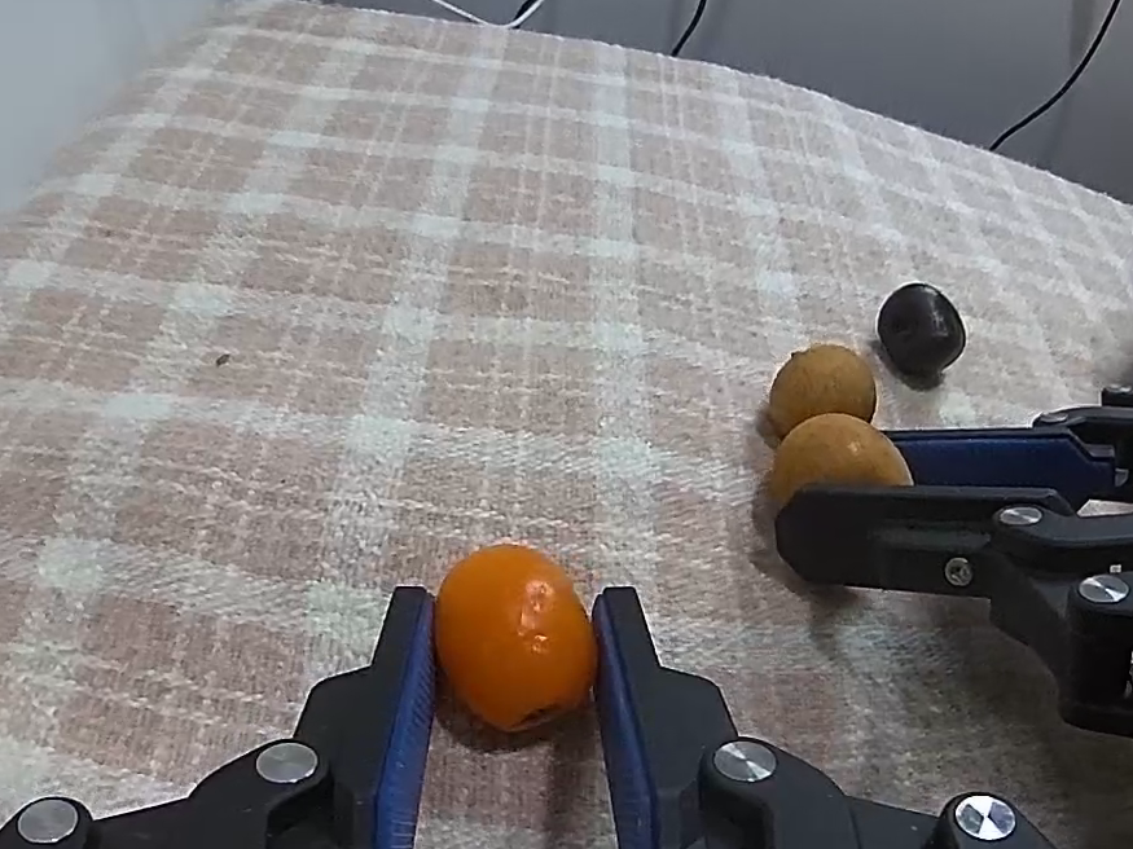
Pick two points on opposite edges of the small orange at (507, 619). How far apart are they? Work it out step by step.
Actual span ≈ 2.7 cm
Edges: (485, 546), (538, 723)
Apparent span = √((538 - 485)² + (723 - 546)²) = 185 px
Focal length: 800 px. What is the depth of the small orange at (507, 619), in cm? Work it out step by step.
Distance from the camera = focal length × actual span / apparent span = 800 × 2.7 / 185 = 11.7 cm
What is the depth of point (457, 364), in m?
0.17
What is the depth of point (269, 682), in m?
0.12
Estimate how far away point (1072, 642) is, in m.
0.07
